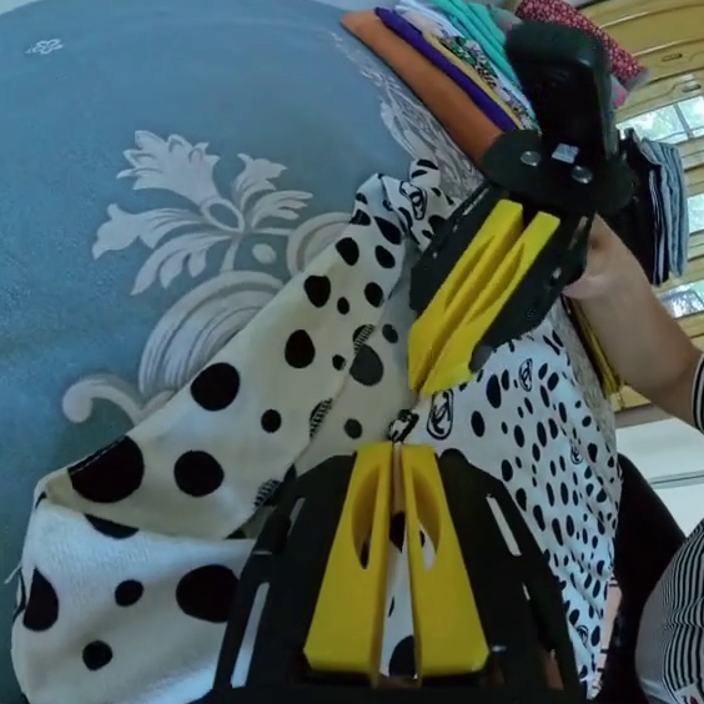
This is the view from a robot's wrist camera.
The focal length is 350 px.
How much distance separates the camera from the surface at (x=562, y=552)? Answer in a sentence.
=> In this image, the depth of the surface at (x=562, y=552) is roughly 12.4 in.
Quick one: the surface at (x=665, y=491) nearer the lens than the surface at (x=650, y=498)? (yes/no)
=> no
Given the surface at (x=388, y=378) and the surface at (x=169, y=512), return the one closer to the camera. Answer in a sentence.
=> Of the surface at (x=388, y=378) and the surface at (x=169, y=512), the lower depth value goes to the surface at (x=169, y=512).
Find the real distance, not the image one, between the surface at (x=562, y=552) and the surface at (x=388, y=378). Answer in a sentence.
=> The estimated distance from the surface at (x=388, y=378) to the surface at (x=562, y=552) is 12.4 in.
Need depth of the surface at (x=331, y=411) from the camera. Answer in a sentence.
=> The distance from the camera to the surface at (x=331, y=411) is 7.8 in.
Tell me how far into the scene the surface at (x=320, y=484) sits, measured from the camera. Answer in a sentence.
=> The surface at (x=320, y=484) appears at a camera distance of 3.8 in.
